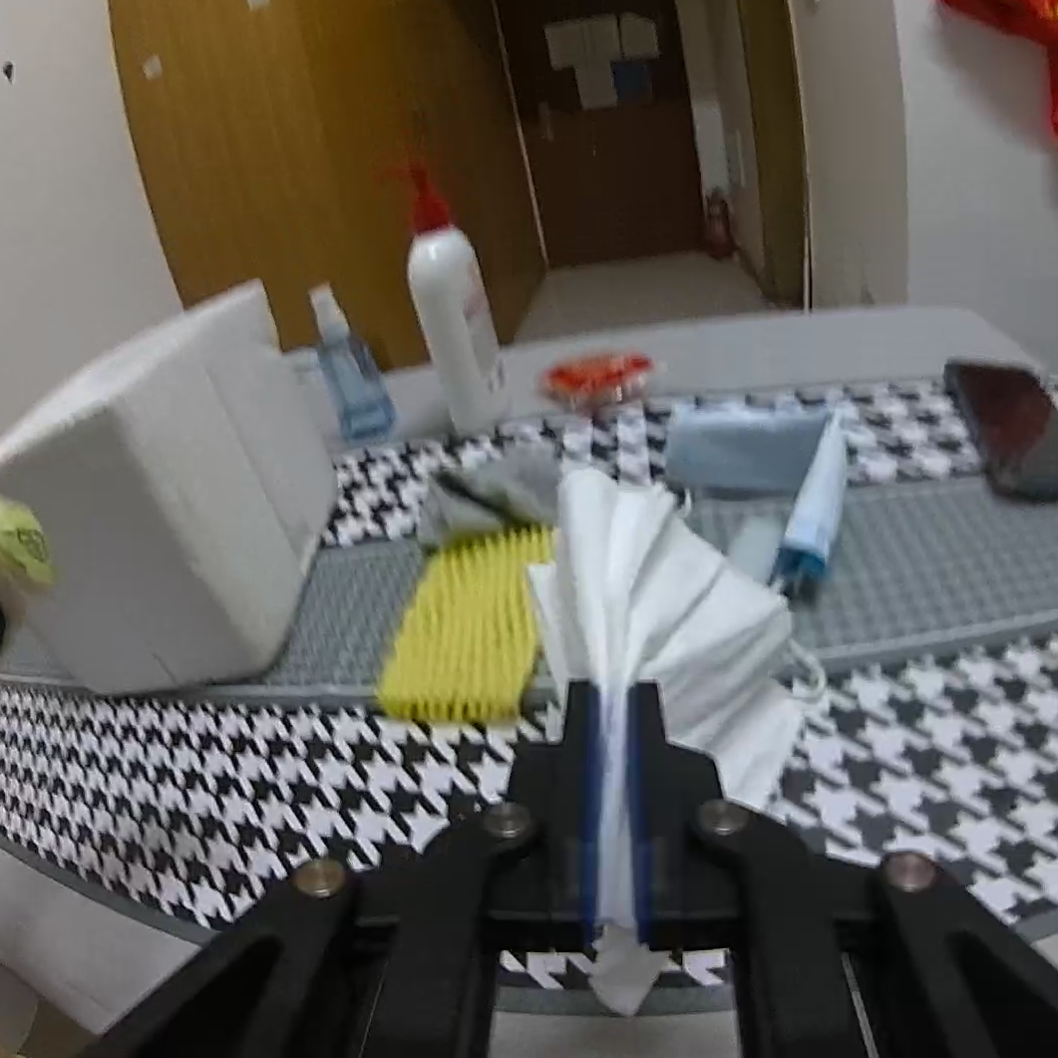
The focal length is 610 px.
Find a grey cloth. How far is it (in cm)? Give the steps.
Location: (512, 491)
Edges: (481, 465), (494, 533)
Span in the image = sqrt((494 - 481)^2 + (533 - 465)^2) = 69 px
Actual span: about 3.7 cm
Distance from the camera = focal length * actual span / span in the image = 610 * 3.7 / 69 = 32.7 cm
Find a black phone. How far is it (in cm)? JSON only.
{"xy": [1033, 455], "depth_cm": 29.3}
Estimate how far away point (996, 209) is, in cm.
101.5
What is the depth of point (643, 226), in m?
3.467
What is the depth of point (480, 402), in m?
0.414
